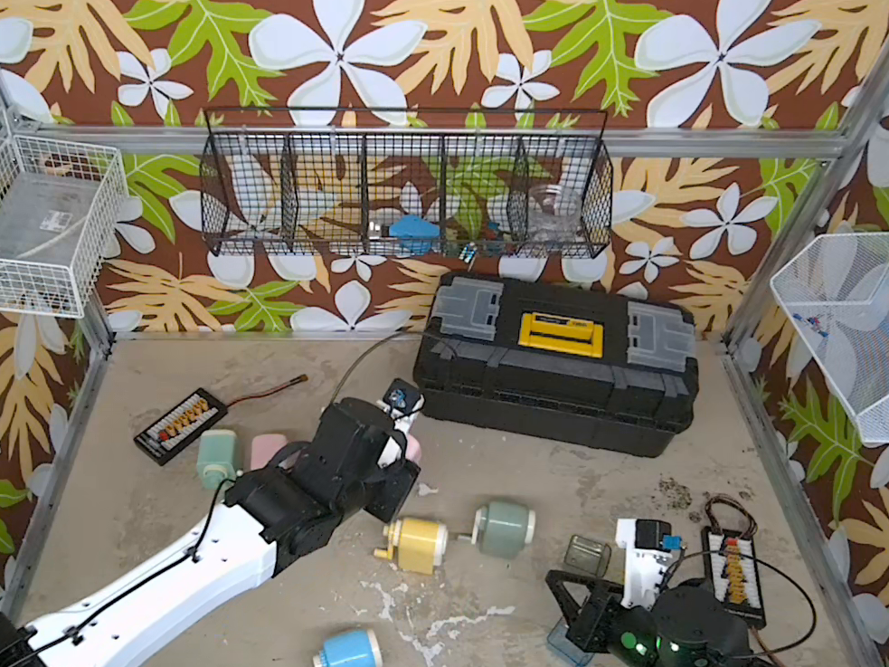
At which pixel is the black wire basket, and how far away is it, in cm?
(338, 181), 100.0 cm
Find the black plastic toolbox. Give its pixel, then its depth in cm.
(607, 366), 94.6 cm
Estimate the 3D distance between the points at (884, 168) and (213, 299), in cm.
105.3
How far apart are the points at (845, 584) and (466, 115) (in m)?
0.878
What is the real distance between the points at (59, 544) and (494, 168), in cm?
85.9
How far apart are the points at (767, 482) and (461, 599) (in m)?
0.531
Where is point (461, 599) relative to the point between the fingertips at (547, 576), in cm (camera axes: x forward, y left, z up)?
16.2, 7.9, -7.5
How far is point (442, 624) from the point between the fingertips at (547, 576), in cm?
20.1
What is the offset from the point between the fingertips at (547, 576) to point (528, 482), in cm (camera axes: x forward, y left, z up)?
27.6, -3.8, 7.3
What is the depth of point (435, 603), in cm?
91.1
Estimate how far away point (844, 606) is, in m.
0.949
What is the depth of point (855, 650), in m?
0.904
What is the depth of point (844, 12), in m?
0.834
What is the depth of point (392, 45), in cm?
86.0
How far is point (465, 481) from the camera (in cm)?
103.4
